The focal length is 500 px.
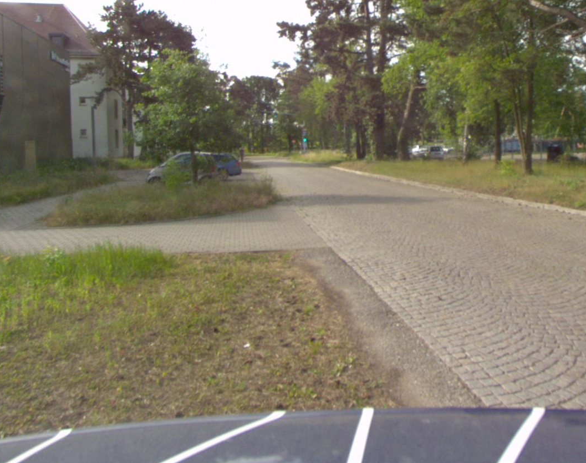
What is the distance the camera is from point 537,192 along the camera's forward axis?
13.0 meters

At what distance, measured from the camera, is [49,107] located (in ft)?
132

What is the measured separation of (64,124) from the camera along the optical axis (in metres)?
43.2

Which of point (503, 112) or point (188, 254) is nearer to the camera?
point (188, 254)

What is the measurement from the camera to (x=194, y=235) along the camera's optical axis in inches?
415

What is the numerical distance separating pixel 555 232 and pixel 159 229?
8.14m

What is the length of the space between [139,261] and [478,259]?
466cm

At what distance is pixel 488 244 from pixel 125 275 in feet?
17.5

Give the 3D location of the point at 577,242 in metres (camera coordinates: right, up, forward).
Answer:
(4.68, -0.20, 7.74)

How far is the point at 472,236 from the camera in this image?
28.4 feet

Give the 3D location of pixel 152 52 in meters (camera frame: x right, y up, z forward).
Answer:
(-15.20, 20.14, 57.18)

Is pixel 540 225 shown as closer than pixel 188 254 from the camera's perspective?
No

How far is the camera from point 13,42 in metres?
33.7

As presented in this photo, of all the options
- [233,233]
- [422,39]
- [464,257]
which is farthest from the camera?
[422,39]

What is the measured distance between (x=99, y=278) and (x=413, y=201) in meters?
9.77

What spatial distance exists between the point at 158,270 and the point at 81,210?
5.73m

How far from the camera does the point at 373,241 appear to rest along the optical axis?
29.1 feet

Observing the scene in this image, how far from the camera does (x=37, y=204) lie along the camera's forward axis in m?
16.8

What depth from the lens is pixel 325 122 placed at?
44219 millimetres

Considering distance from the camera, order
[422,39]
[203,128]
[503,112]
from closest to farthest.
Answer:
[422,39] → [203,128] → [503,112]

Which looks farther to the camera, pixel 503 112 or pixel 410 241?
pixel 503 112

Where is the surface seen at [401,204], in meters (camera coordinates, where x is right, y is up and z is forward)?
(3.07, 0.73, 13.71)

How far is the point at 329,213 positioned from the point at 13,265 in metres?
7.14
